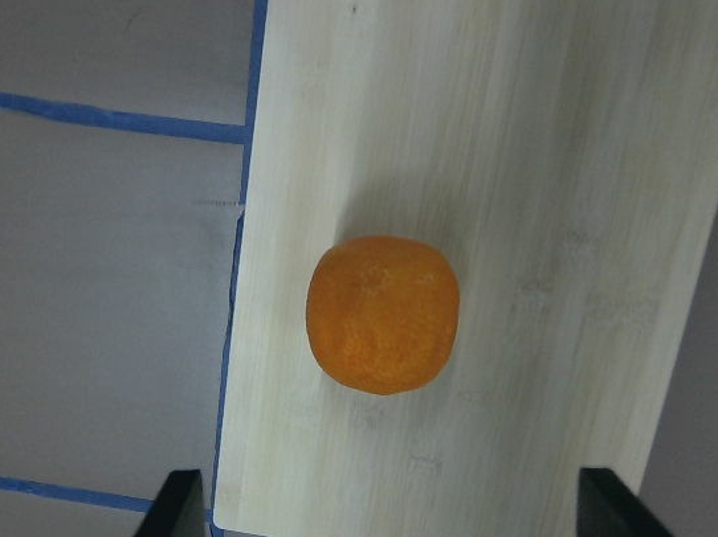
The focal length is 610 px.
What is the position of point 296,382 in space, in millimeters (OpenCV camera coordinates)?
(-36, 65, 346)

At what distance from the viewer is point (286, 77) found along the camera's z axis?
1.018ft

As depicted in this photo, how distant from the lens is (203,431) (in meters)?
0.370

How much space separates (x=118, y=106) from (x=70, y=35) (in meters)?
0.044

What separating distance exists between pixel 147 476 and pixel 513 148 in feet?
0.952

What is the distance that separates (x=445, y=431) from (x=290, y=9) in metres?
0.241

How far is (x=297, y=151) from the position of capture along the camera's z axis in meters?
0.317

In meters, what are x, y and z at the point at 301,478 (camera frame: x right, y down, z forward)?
(-0.034, 0.123, 0.360)

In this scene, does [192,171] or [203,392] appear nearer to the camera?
[192,171]

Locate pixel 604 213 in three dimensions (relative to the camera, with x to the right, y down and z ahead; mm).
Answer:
(126, -28, 320)

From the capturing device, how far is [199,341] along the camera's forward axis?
0.357 metres

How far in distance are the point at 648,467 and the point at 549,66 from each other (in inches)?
9.30

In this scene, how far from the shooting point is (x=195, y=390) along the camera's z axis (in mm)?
364

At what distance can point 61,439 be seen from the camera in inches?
14.75

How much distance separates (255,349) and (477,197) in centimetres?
14.7

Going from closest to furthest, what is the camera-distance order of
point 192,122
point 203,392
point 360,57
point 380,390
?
point 380,390 < point 360,57 < point 192,122 < point 203,392

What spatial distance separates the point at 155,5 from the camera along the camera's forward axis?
0.315 meters

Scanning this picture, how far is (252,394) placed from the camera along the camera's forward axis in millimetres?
349

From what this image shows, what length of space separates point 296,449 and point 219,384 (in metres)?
0.059

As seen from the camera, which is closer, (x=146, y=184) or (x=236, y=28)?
(x=236, y=28)

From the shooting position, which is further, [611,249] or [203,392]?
[203,392]

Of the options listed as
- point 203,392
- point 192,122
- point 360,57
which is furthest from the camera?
point 203,392

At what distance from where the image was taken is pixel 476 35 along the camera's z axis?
30.3 cm
